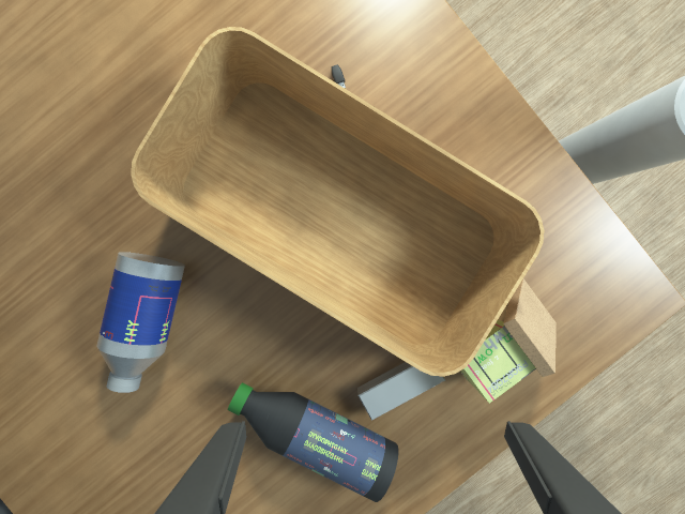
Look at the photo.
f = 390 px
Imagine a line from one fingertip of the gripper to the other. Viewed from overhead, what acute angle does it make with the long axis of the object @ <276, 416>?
26°

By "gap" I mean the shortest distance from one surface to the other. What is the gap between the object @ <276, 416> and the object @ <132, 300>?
9 centimetres

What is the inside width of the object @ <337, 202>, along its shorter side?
16 centimetres

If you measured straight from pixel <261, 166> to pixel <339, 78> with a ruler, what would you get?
13 centimetres

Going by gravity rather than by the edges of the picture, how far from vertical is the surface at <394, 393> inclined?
90°

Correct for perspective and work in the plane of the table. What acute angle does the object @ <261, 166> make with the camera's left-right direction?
32°

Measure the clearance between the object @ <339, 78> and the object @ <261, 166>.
3 centimetres

